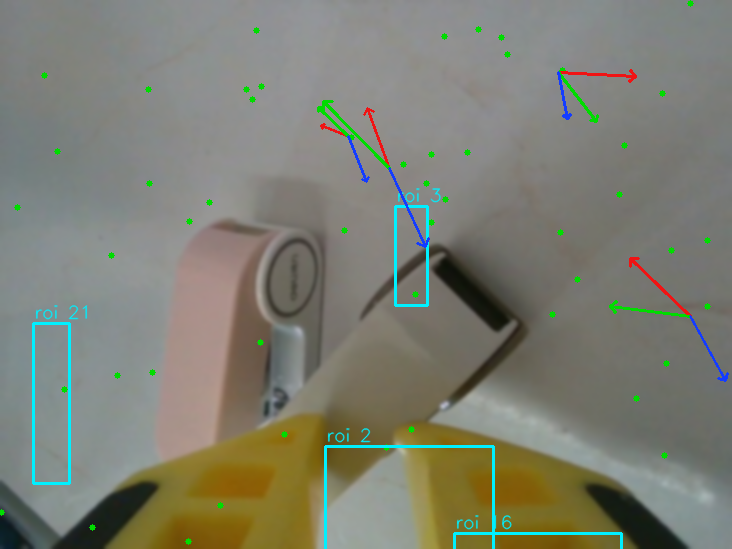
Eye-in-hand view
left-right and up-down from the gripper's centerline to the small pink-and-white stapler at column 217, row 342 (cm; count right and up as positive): (-4, +1)
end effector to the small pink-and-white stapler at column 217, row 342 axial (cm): 2
